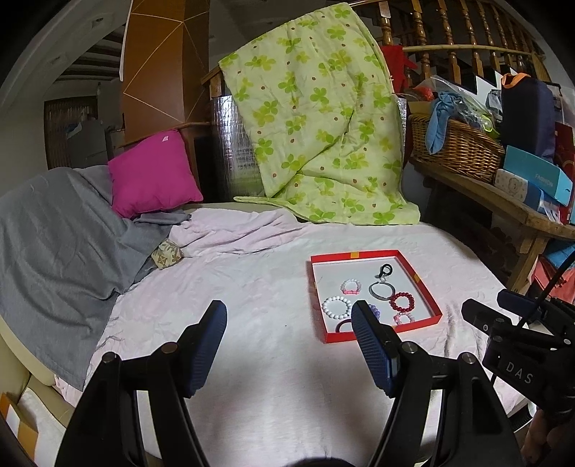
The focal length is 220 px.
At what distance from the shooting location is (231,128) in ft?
3.334

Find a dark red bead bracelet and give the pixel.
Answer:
(402,303)

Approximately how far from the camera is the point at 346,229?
802 millimetres

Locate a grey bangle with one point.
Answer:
(380, 290)

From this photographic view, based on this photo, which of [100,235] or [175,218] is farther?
[175,218]

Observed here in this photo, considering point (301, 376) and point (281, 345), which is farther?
point (281, 345)

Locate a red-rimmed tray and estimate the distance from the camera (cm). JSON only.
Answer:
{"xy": [422, 289], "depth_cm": 46.3}

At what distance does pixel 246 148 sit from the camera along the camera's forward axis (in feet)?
3.500

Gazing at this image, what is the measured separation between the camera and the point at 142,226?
0.676 metres

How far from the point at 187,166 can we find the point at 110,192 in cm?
37.0

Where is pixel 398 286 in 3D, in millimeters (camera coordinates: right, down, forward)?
(280, 100, 503)

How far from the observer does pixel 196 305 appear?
49.1cm

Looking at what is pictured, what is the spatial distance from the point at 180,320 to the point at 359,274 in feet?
1.499

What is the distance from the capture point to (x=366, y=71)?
768mm

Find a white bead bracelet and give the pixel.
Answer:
(337, 306)

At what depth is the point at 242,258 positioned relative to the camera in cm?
67.7

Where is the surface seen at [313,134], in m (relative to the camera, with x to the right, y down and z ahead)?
(0.121, -0.515, 0.921)

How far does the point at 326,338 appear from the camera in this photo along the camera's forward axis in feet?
1.253

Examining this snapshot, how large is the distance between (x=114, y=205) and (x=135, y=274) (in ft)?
1.085

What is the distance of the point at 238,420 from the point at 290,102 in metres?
1.156

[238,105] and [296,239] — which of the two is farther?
[238,105]
